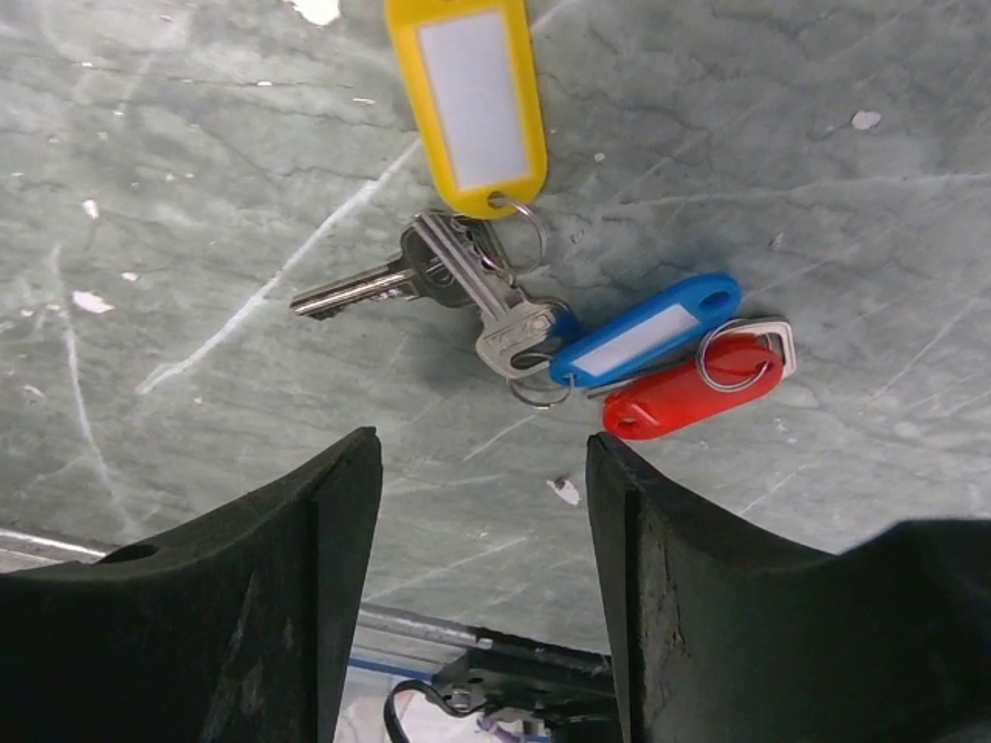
Which way is the yellow tag at 465,102 from the fingertips, left or right, and how far?
Answer:
Approximately 4 millimetres left.
Which way is the red tag at 689,400 from the fingertips, left or right, and how far?
Answer:
Approximately 51 millimetres right.
Which way is the keys from the fingertips, left or right, and how far?
Answer:
Approximately 6 millimetres left.
Which way is the blue tag at 643,335 from the fingertips, left or right, and how far?
Answer:
Approximately 34 millimetres right.
